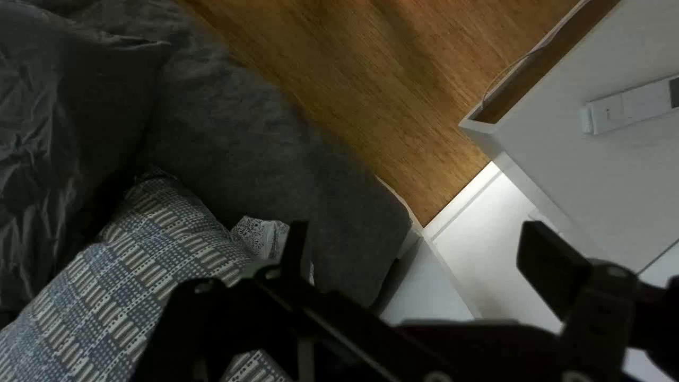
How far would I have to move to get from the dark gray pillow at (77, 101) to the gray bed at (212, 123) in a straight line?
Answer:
That's roughly 195 mm.
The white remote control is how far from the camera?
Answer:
Estimated at 487 mm.
